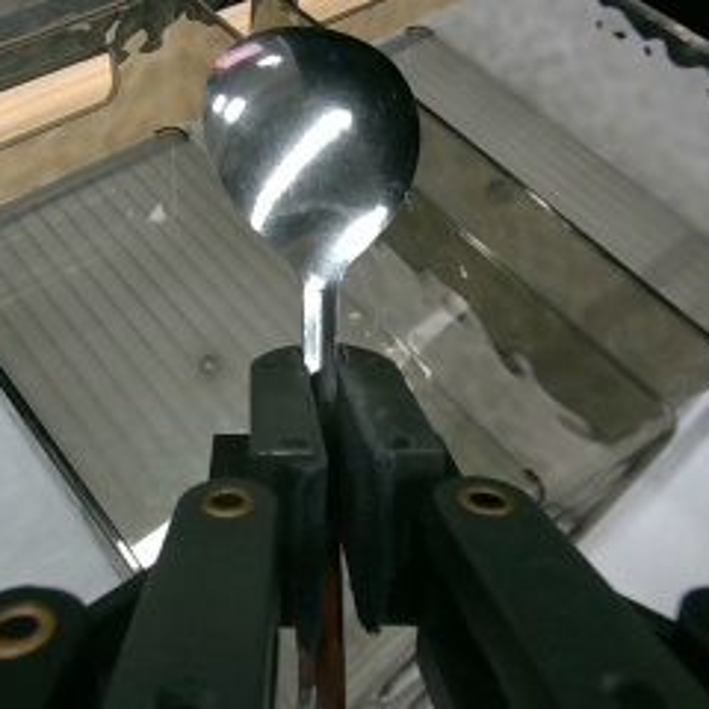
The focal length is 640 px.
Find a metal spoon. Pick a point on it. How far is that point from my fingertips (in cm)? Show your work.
Where the fingertips would meet: at (319, 397), depth ≈ 11.4 cm
Metal spoon: at (311, 110), depth ≈ 9.0 cm
Forward = object depth − fingertip depth = 9.0 − 11.4 = -2.4 cm
Right of the fingertips ≈ -0.3 cm
Down from the fingertips ≈ -4.2 cm
Straight-line distance = √(forward² + right² + down²) = √((-2.4)² + (-0.3)² + (-4.2)²) = 4.8 cm
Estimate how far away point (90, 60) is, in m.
0.28
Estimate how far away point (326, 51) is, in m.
0.09
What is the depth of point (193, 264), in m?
0.29
